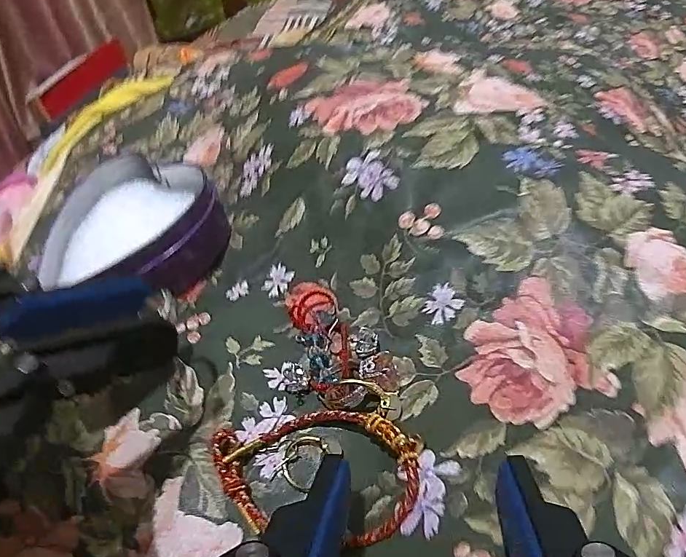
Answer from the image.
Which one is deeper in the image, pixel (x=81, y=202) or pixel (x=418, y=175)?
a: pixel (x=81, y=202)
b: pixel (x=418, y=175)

a

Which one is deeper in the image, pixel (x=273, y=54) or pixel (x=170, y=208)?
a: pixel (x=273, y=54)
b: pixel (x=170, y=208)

a

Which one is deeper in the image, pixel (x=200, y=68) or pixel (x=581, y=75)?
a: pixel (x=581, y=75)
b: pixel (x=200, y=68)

b

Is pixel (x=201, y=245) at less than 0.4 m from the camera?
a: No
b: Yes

b

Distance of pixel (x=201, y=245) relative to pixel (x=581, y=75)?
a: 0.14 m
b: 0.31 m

b

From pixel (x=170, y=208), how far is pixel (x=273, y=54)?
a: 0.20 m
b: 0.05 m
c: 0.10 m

a

